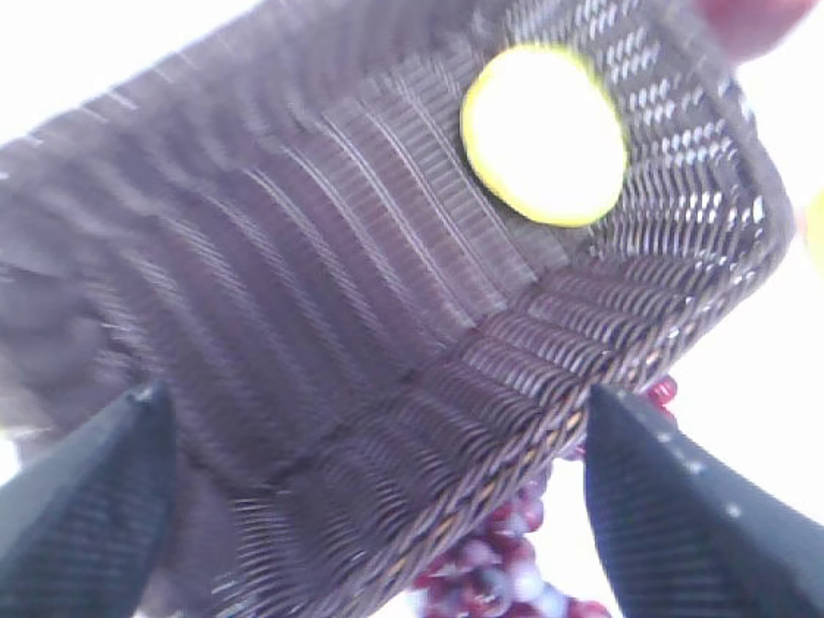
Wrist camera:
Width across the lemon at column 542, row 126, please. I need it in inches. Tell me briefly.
The lemon at column 542, row 126 has a width of 3.1 inches.

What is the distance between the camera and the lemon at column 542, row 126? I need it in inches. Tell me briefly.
The lemon at column 542, row 126 sits 15.1 inches from the camera.

